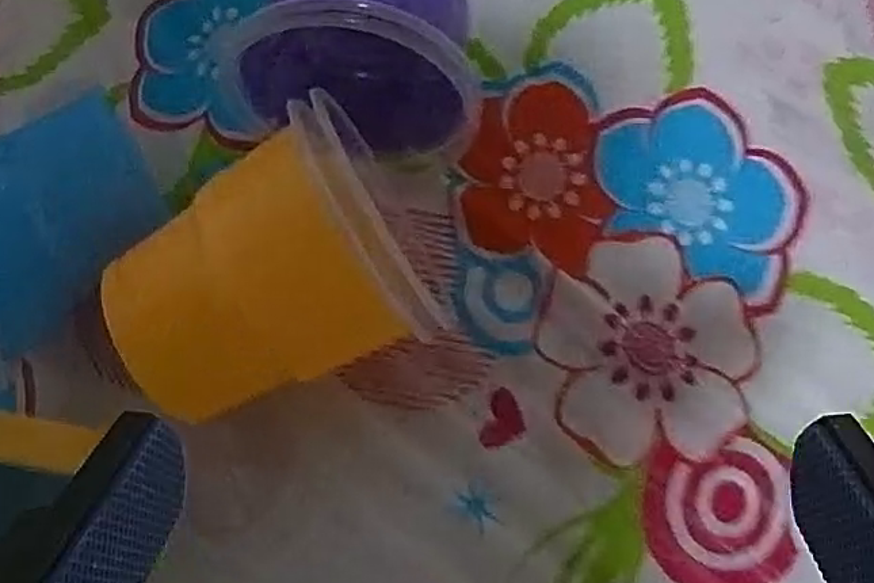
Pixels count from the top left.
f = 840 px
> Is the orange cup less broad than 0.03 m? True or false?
False
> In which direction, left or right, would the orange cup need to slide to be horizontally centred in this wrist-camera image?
Right
